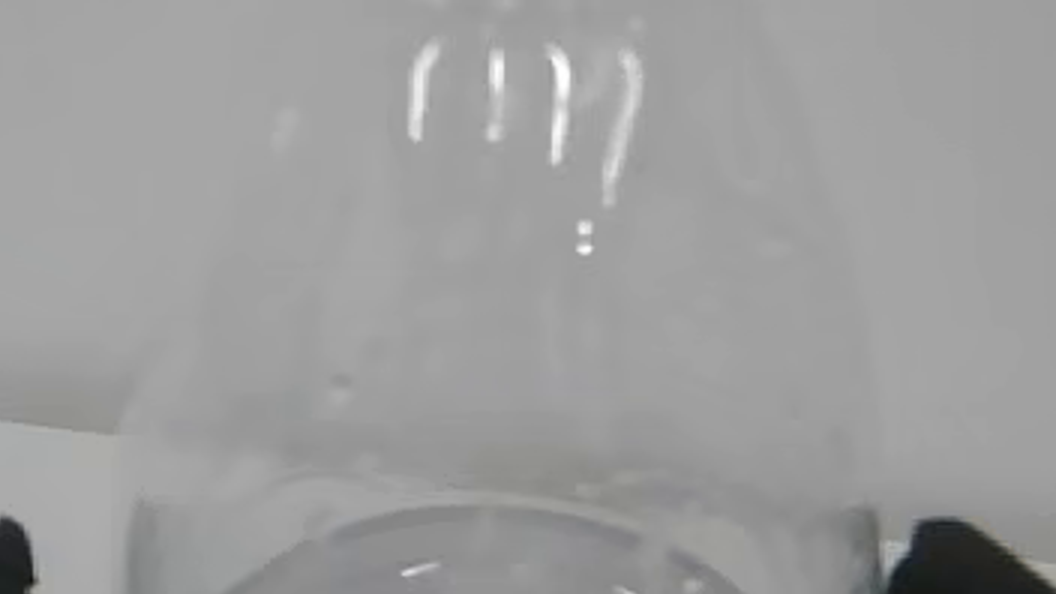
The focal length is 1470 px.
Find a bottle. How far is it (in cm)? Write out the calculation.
Position in the image: (505, 295)
Opposite edges: (172, 324), (862, 324)
Span in the image = 862 - 172 = 690 px
Physical span ≈ 18.0 cm
Distance from the camera = focal length * physical span / span in the image = 1470 * 18.0 / 690 = 38.3 cm
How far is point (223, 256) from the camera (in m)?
0.383
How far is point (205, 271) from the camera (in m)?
0.387
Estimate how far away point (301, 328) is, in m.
0.390
